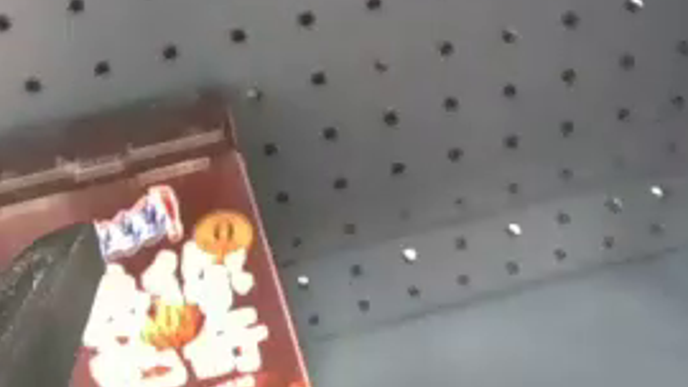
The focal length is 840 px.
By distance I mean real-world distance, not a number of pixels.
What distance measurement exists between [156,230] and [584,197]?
7.78 inches

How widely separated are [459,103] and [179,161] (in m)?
0.120

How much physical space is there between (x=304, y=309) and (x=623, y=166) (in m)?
0.158

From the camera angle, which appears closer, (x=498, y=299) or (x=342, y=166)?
(x=342, y=166)

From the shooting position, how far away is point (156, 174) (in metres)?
0.277

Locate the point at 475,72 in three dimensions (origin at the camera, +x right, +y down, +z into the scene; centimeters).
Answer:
(5.1, -4.6, 33.2)

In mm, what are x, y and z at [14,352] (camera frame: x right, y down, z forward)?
(-36, 18, 91)

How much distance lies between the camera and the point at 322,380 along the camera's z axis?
1.262 feet

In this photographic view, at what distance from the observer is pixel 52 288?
0.104 meters

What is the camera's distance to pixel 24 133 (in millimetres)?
310

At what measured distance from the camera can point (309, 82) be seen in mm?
322

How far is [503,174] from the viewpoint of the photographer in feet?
1.197

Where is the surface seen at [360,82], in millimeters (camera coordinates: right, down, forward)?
(6, -41, 326)

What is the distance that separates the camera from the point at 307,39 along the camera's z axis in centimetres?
31.1

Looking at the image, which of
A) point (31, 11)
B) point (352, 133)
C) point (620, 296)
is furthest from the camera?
point (620, 296)

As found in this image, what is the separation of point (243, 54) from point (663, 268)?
233mm

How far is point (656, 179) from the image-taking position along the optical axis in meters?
0.384

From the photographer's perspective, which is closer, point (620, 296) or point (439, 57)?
point (439, 57)

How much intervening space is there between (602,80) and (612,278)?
0.365 feet

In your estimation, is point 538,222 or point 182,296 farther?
point 538,222

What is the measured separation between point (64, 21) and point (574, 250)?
0.812ft

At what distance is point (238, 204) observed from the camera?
0.290 m

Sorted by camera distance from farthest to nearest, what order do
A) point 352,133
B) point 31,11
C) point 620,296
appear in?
point 620,296 → point 352,133 → point 31,11
